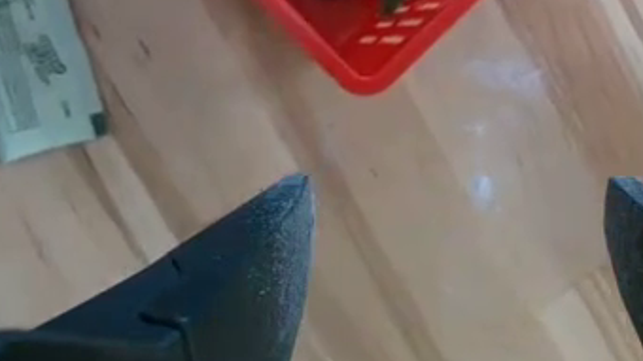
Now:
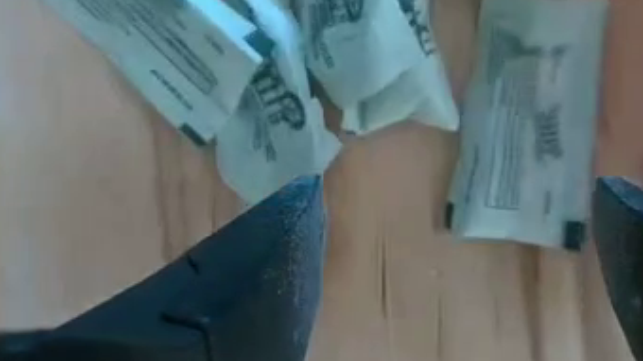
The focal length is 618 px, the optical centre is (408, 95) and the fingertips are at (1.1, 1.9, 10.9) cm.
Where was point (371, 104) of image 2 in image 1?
out of view
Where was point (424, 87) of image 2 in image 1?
out of view
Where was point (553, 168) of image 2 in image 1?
[61, 82]
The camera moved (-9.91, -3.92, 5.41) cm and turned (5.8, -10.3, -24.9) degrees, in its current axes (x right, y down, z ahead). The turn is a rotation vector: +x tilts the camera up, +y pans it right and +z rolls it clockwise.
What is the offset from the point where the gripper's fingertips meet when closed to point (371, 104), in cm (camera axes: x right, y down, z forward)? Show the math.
Same point in image 1: out of view, so can't triangulate
Depth ≈ 13.7 cm
Right of the camera = (x - centre x) · depth / focal length = (371 - 408) · 13.7 / 618 = -0.8 cm
Down from the camera = (y - centre y) · depth / focal length = (104 - 95) · 13.7 / 618 = 0.2 cm
Offset = (right, down, depth) - fingertips = (-0.8, 0.2, 13.7) - (1.1, 1.9, 10.9) = (-1.9, -1.7, 2.8) cm
Between the fingers? no
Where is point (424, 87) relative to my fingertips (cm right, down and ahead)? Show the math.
Same point in image 1: out of view, so can't triangulate
Depth ≈ 13.7 cm
Right of the camera = (x - centre x) · depth / focal length = (424 - 408) · 13.7 / 618 = 0.4 cm
Down from the camera = (y - centre y) · depth / focal length = (87 - 95) · 13.7 / 618 = -0.2 cm
Offset = (right, down, depth) - fingertips = (0.4, -0.2, 13.7) - (1.1, 1.9, 10.9) = (-0.7, -2.1, 2.8) cm
Between the fingers? no
